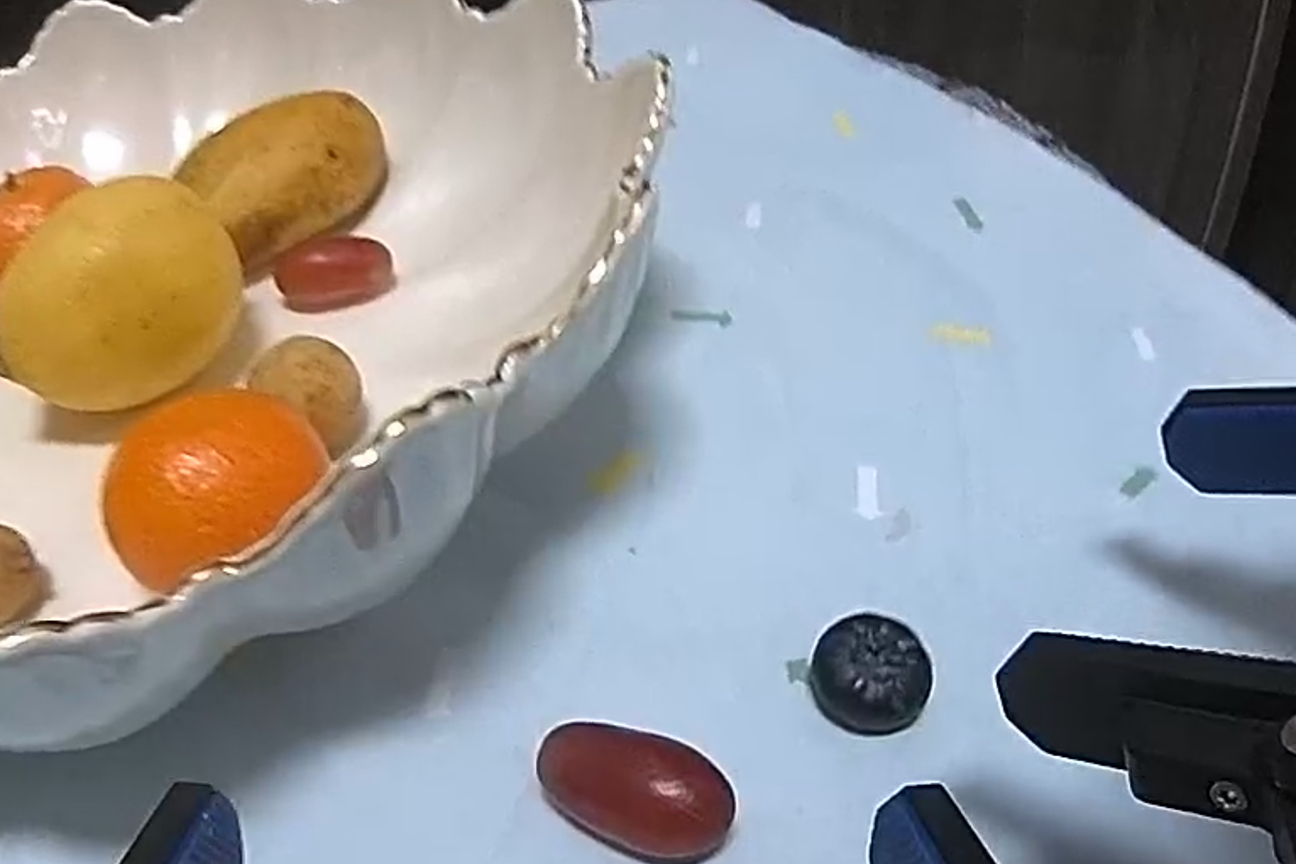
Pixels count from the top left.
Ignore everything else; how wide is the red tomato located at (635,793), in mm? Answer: Roughly 20mm
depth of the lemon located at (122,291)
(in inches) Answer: Roughly 8.4in
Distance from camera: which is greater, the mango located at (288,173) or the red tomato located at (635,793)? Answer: The mango
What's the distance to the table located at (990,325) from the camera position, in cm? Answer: Roughly 24.5cm
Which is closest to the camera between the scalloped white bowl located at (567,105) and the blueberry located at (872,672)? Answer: The blueberry
